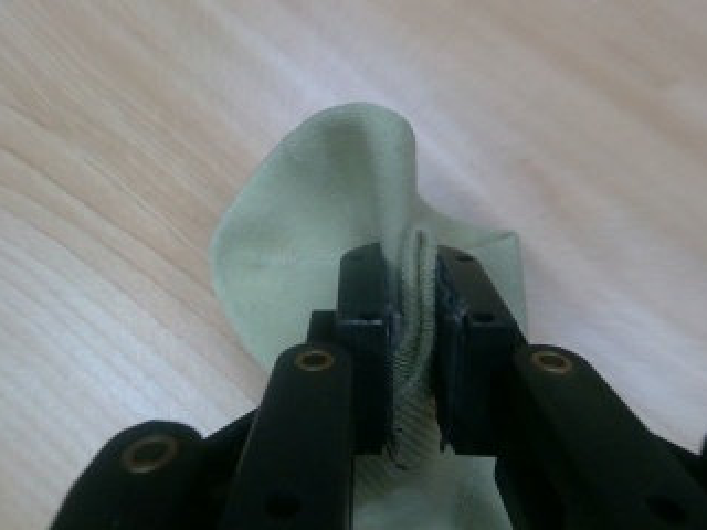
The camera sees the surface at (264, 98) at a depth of 6.6 inches.
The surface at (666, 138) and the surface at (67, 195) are 8.1 inches apart.
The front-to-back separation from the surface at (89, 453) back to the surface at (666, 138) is 0.9 inches.
